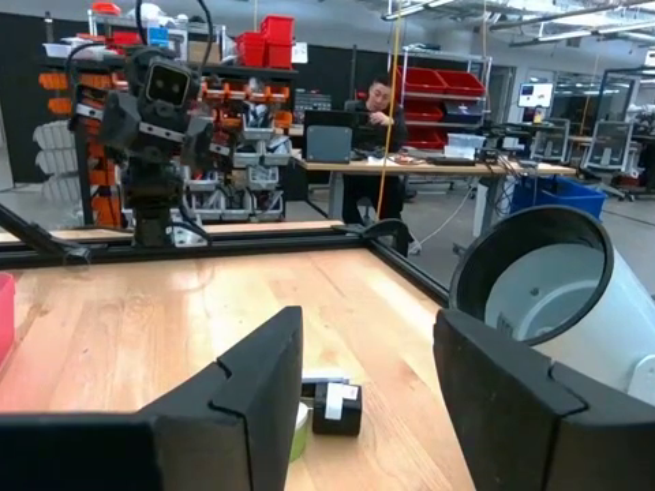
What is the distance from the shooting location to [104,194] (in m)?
2.461

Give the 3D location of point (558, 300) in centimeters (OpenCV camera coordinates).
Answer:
(18.8, 4.5, 35.8)

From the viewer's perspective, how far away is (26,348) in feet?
1.432

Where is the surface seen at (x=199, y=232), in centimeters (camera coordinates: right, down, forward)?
(-20.7, -2.1, 71.3)

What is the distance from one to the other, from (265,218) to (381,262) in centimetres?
170.4

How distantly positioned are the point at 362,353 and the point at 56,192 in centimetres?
259.6

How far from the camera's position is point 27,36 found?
128.64 inches

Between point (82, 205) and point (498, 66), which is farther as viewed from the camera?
point (498, 66)

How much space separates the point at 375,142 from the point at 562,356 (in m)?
2.366

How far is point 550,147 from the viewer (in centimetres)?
535.0

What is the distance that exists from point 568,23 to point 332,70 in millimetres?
2811

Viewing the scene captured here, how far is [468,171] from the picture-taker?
251.9cm

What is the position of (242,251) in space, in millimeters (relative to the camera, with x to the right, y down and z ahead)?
(-140, 10, 724)

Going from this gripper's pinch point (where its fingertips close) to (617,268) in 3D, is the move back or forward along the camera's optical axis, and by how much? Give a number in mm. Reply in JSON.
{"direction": "forward", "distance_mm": 136}

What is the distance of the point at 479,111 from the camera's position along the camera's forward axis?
14.752 feet

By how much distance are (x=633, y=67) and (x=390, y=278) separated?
6.121m

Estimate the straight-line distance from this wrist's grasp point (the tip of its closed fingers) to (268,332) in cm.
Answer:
3.1

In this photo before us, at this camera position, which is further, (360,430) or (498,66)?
(498,66)

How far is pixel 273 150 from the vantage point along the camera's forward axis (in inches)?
88.38

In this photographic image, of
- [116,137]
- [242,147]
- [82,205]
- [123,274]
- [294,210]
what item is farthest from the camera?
[294,210]

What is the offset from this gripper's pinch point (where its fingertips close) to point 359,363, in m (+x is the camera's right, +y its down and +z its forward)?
(0.022, 0.100, 0.336)

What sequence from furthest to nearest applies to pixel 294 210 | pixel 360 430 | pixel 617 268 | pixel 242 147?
pixel 294 210
pixel 242 147
pixel 360 430
pixel 617 268

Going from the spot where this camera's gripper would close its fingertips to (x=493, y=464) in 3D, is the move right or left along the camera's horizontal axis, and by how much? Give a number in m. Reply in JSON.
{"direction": "right", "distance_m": 0.019}

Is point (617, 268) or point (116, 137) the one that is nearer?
point (617, 268)

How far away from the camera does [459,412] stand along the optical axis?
0.089m

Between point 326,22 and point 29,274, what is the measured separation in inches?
184.83

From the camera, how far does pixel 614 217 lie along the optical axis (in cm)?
453.3
